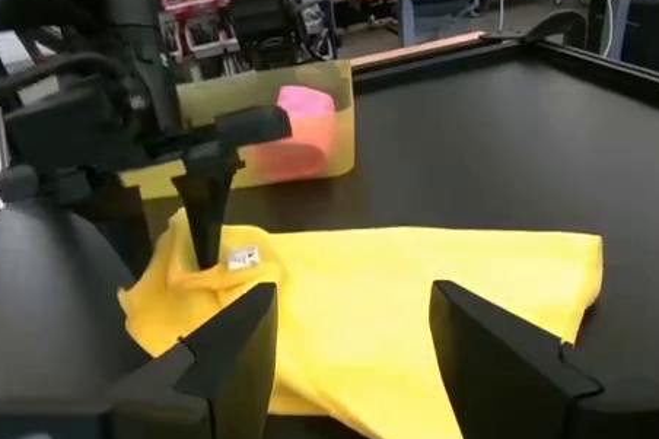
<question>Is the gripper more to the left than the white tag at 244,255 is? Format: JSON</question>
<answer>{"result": false}</answer>
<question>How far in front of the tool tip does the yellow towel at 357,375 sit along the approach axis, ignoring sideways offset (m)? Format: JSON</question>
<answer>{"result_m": 0.111}</answer>
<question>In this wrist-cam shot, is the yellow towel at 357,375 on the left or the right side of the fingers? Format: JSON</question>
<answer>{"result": "right"}</answer>
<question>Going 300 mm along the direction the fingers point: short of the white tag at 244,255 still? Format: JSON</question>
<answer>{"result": false}</answer>
